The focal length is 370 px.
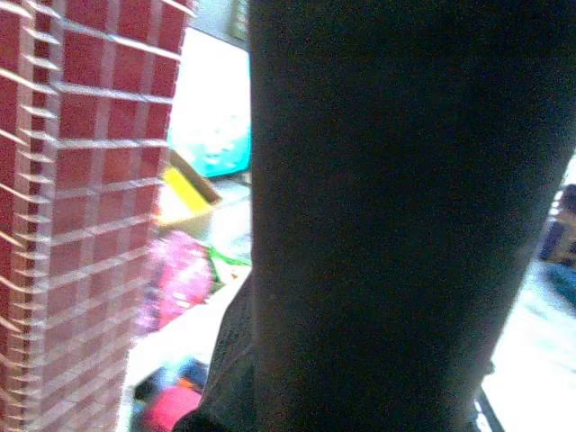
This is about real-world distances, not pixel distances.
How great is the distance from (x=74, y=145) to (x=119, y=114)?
0.04m

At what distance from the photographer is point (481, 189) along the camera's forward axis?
70 mm

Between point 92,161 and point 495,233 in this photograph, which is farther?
point 92,161

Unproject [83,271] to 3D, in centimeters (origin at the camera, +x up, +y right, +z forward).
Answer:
(-5.9, -20.5, 36.4)

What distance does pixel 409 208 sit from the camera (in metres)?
0.07

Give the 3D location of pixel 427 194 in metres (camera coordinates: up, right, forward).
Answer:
(0.003, 0.027, 0.071)

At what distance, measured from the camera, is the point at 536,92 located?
6.6 centimetres

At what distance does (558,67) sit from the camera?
6.5 centimetres

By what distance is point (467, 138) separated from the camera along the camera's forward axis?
68mm

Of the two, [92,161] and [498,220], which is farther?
[92,161]

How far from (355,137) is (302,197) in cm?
1.6

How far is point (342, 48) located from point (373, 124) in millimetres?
15

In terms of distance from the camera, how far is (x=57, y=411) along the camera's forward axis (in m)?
0.41

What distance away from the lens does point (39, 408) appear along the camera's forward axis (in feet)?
1.28

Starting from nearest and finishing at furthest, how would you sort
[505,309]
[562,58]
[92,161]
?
1. [562,58]
2. [505,309]
3. [92,161]

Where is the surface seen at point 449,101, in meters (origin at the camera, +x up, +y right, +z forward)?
(0.020, 0.029, 0.066)

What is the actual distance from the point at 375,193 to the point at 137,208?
364 mm

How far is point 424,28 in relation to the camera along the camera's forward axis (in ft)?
0.21

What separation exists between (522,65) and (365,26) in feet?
0.09

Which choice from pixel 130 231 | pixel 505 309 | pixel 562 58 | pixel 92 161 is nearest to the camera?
pixel 562 58

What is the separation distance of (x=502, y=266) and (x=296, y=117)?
0.05 m

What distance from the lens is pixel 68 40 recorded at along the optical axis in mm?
250

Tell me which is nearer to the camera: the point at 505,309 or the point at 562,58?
the point at 562,58
